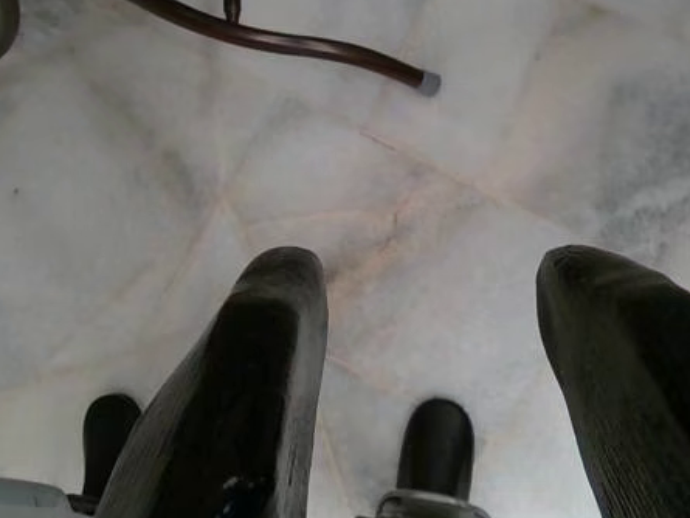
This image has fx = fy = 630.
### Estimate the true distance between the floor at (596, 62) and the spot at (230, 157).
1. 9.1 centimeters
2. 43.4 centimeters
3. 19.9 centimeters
2

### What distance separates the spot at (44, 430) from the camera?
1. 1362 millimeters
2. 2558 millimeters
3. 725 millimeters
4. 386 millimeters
3

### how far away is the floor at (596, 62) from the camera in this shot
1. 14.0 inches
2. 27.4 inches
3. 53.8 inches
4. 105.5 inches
2

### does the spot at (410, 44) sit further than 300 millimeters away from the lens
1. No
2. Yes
2

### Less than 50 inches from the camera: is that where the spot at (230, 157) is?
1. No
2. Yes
2

